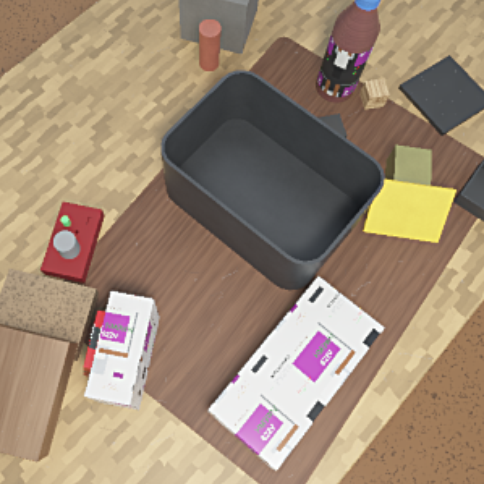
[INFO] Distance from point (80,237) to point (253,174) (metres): 0.25
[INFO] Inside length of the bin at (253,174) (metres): 0.23
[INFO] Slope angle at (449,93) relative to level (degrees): 0
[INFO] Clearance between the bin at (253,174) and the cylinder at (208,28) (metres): 0.09
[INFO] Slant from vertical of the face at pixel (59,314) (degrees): 90
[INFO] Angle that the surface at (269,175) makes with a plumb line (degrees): 90
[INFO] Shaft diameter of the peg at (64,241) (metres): 0.03
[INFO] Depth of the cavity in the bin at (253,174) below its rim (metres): 0.11
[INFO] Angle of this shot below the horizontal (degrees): 70
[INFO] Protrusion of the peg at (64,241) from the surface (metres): 0.03
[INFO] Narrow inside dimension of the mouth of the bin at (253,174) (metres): 0.16
